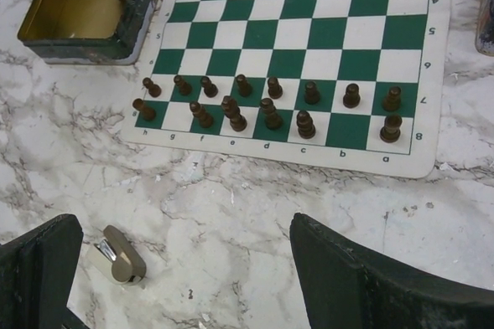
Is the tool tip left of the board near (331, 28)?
Yes
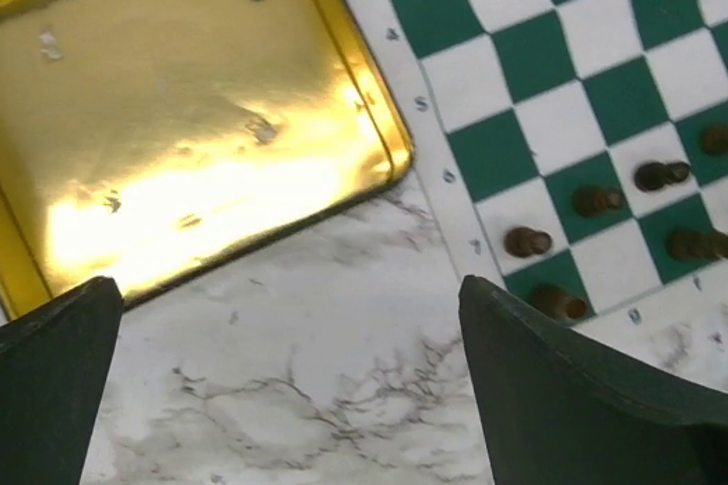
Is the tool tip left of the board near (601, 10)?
Yes
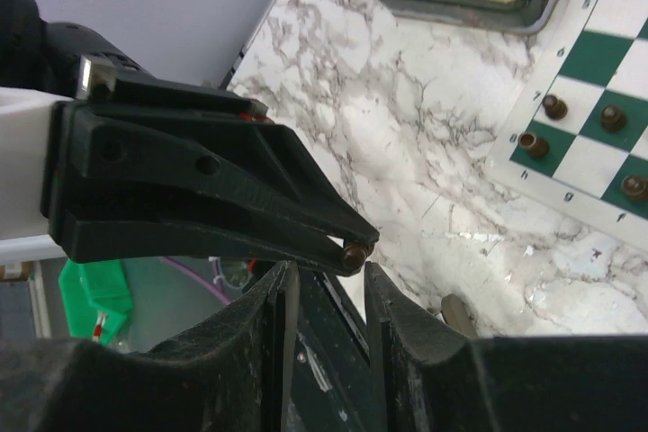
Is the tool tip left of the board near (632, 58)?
Yes
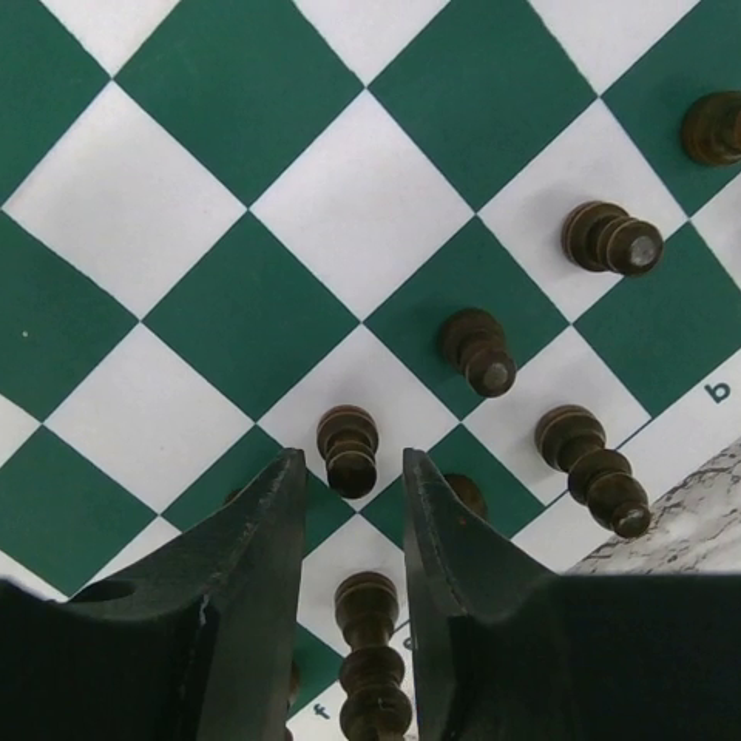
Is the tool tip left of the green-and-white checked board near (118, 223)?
No
